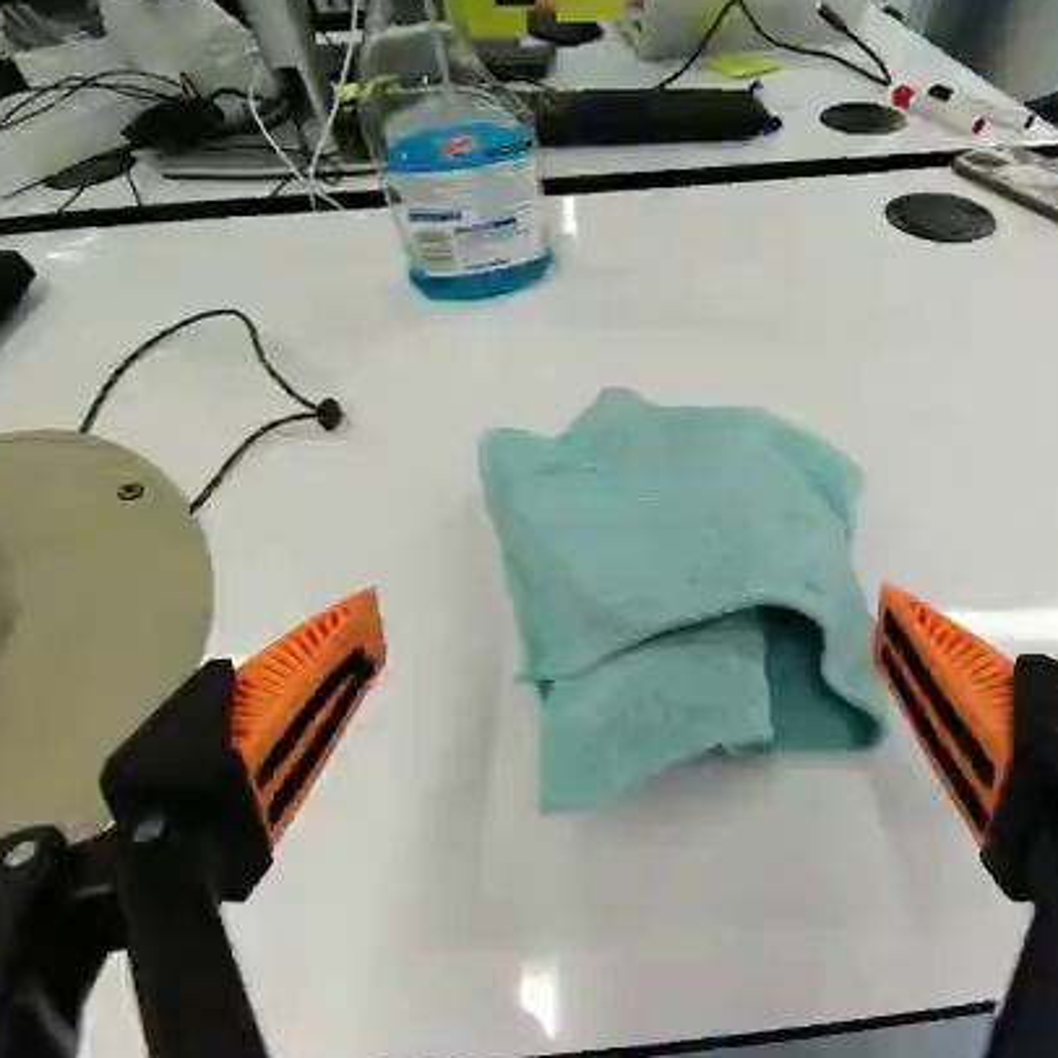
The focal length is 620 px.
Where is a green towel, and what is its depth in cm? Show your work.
Position in the image: (689, 548)
Edge pixels: (515, 615), (851, 553)
Size in pixels = √((851 − 515)² + (615 − 553)²) = 342 px
True size ≈ 12.9 cm
Depth = focal length × true size ÷ size in pixels = 620 × 12.9 ÷ 342 = 23.4 cm
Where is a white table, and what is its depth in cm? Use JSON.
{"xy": [1012, 397], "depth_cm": 37.9}
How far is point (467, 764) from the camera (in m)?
0.24
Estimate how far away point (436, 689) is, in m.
0.26
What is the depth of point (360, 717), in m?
0.25
